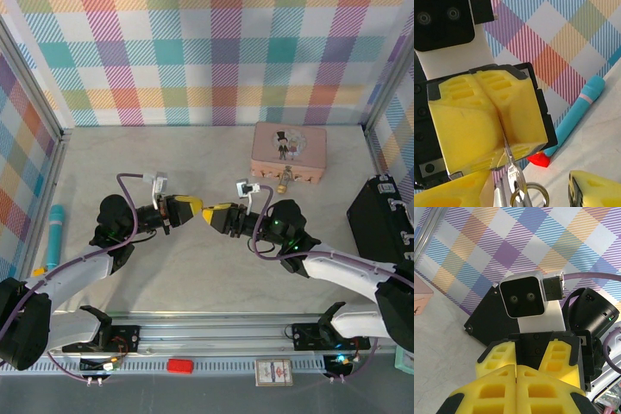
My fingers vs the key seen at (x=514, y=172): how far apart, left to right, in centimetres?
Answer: left by 0.7 cm
